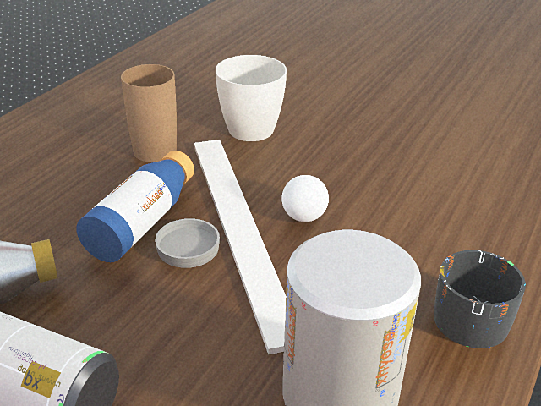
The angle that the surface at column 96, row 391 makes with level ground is 90 degrees.
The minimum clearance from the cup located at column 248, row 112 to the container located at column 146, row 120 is 4.5 cm.
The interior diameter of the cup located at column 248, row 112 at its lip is 6.8 cm.
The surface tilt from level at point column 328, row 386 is 90 degrees.
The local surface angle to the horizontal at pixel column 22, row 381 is 46 degrees.
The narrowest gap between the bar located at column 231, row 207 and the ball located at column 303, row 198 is 2.8 cm.
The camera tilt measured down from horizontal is 36 degrees.
